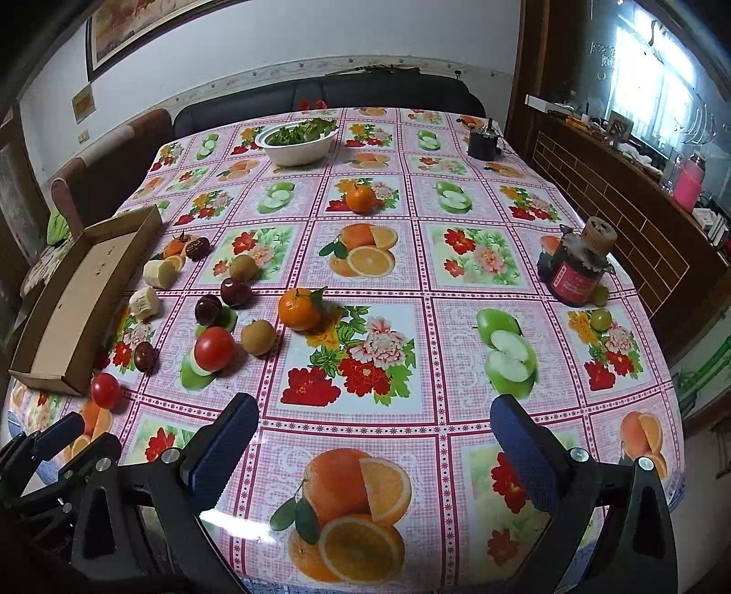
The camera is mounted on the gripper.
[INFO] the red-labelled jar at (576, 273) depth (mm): 213
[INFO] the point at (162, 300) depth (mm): 245
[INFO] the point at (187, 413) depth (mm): 171
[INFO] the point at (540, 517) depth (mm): 122
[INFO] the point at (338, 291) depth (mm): 252
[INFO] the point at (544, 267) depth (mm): 250
